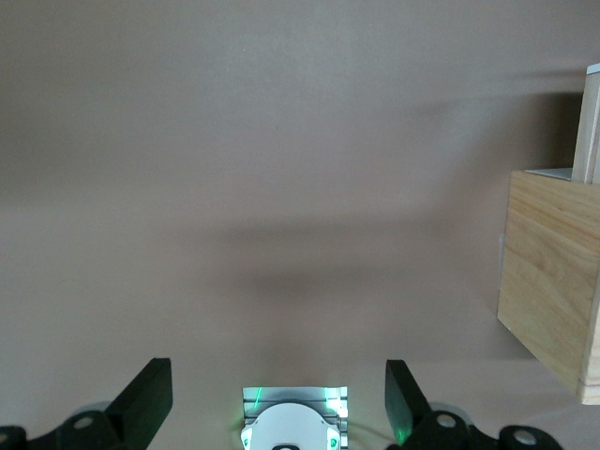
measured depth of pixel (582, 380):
390 mm
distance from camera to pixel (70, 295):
568 mm
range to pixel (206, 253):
542 mm
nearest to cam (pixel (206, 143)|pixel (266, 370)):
Pixel (206, 143)
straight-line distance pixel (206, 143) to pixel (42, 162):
236 mm
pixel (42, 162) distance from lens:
506 mm
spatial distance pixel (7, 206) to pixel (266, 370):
466 mm
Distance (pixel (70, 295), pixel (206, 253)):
234 mm
